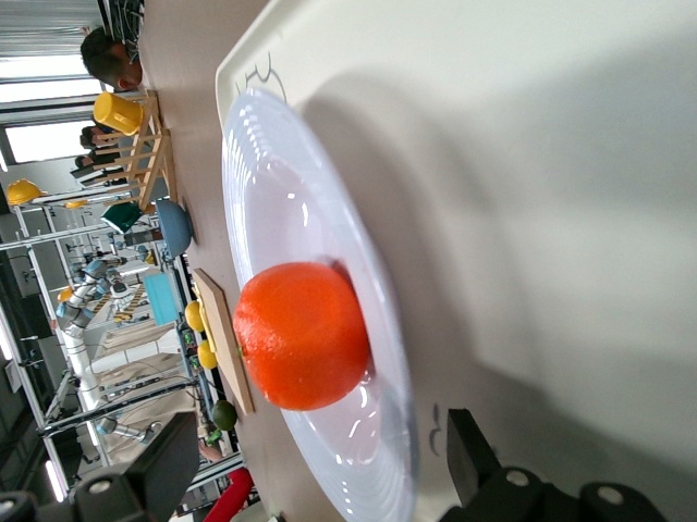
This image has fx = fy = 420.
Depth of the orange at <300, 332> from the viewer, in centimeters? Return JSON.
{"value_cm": 18.5}

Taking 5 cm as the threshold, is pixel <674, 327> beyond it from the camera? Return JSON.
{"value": true}

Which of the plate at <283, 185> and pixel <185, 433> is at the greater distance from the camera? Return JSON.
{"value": "plate at <283, 185>"}

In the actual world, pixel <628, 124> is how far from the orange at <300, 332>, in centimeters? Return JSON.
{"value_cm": 14.0}

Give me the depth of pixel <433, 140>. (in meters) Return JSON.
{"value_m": 0.141}

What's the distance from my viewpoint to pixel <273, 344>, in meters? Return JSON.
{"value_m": 0.186}

